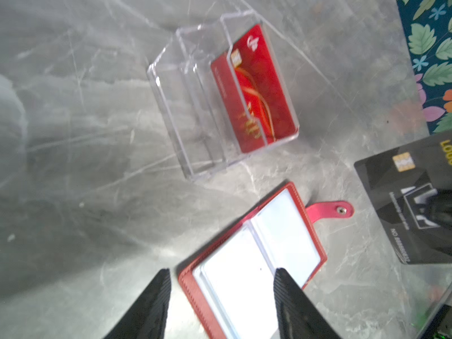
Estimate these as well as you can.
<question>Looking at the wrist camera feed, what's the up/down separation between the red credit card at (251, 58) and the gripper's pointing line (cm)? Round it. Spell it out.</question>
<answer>ten centimetres up</answer>
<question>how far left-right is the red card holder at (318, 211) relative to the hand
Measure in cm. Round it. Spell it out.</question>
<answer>twelve centimetres to the right</answer>
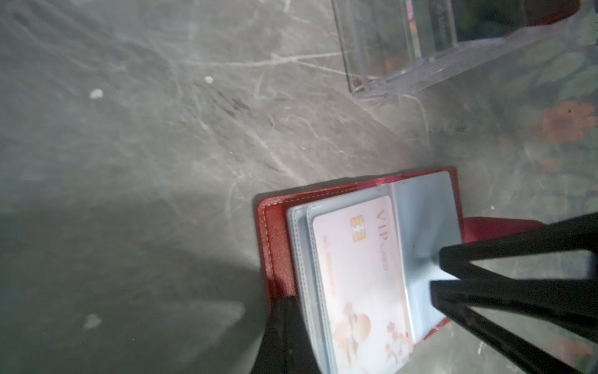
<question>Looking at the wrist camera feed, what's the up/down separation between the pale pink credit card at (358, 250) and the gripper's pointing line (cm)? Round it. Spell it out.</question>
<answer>one centimetre up</answer>
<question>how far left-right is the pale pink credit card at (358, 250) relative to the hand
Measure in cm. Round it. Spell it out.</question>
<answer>four centimetres to the right</answer>
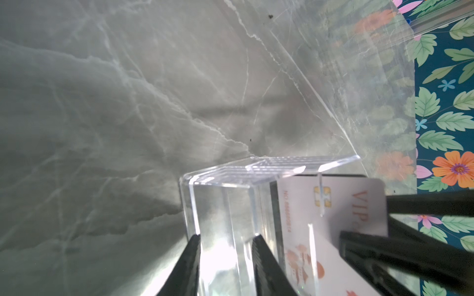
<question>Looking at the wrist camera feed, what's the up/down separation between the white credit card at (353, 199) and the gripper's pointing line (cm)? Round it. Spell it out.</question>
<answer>three centimetres up</answer>
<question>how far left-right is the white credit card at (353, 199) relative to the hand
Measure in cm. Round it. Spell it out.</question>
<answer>seven centimetres to the right</answer>
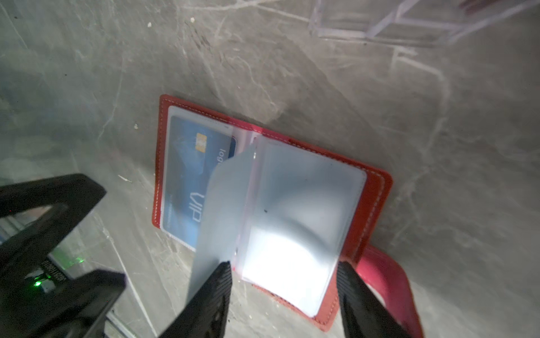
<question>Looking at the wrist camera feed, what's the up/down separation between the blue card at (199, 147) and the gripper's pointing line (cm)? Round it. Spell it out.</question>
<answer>three centimetres up</answer>
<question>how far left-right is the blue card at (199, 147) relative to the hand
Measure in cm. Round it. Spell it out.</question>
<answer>six centimetres to the left</answer>
